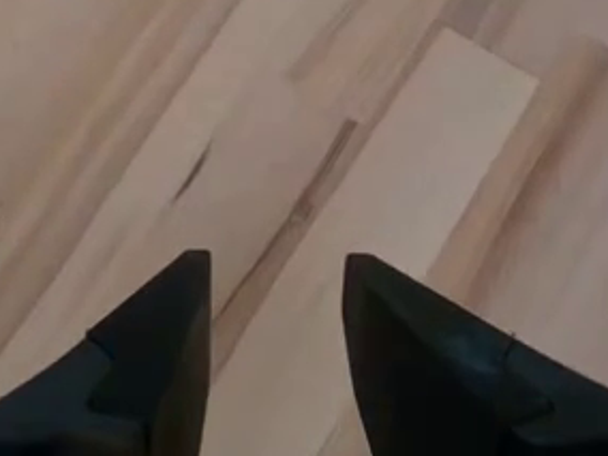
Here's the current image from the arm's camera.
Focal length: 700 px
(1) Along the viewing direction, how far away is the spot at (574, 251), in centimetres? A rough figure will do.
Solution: 27 cm
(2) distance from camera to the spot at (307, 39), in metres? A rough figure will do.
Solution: 0.26 m
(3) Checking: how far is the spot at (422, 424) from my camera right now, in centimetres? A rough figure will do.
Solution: 8 cm
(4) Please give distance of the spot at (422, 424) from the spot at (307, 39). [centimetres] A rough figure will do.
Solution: 21 cm
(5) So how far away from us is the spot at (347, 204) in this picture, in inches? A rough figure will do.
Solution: 10 in
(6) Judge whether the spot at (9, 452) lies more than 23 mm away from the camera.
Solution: Yes
